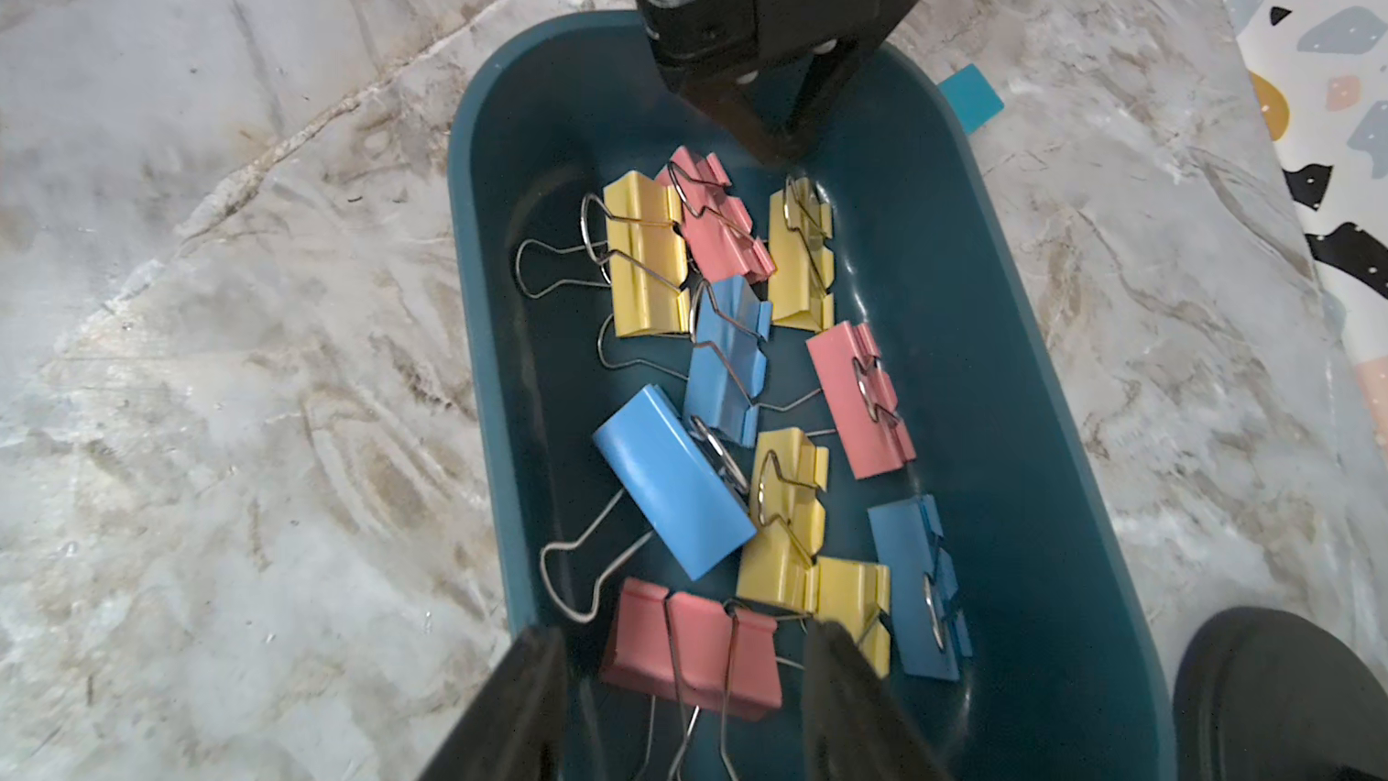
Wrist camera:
The distance from the camera to the blue binder clip at (726,380) is 20.9 centimetres.
